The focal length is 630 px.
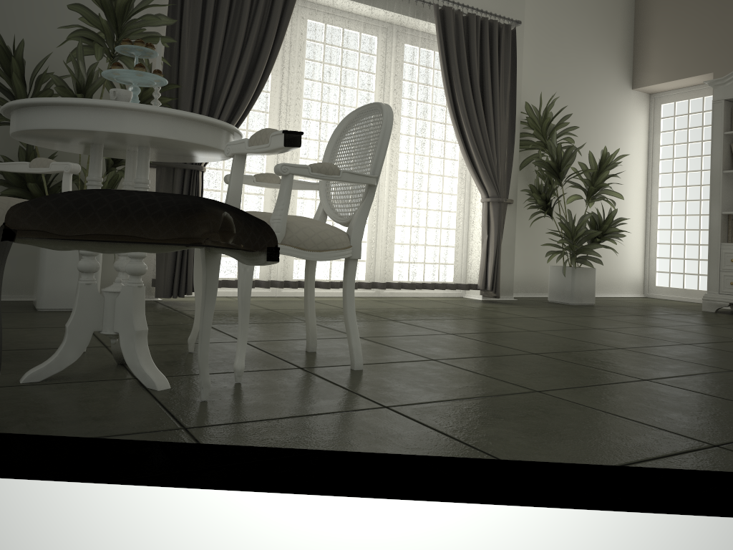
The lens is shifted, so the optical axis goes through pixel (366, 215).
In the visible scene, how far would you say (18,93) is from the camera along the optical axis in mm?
3504

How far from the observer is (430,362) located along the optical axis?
259 centimetres

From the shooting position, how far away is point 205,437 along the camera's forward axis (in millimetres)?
1483

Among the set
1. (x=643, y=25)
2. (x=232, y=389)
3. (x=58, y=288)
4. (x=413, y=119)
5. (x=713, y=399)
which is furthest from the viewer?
(x=643, y=25)

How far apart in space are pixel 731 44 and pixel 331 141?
5733mm

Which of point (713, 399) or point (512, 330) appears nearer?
point (713, 399)

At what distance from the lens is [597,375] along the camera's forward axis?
2.50 meters

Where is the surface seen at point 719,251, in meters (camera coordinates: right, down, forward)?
(3.32, 0.34, 5.94)

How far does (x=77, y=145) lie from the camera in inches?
81.8

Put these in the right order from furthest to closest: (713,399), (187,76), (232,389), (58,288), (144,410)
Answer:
(187,76), (58,288), (713,399), (232,389), (144,410)

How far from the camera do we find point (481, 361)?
2685 millimetres

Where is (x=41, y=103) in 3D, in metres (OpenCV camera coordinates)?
(-0.90, -0.31, 1.74)

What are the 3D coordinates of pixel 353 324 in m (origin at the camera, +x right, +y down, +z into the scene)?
(-0.05, 0.41, 2.37)

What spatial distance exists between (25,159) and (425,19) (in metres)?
3.48

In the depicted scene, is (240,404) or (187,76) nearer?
(240,404)

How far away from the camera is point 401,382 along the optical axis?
7.16ft

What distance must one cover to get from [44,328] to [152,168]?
1720 mm

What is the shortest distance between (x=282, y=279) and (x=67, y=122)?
321 centimetres

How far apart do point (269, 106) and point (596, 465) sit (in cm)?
377

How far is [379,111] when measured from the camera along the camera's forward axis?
2.56m

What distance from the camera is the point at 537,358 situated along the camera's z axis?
283 cm

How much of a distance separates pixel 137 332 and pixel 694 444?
5.28 feet

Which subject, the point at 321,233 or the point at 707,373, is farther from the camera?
the point at 707,373
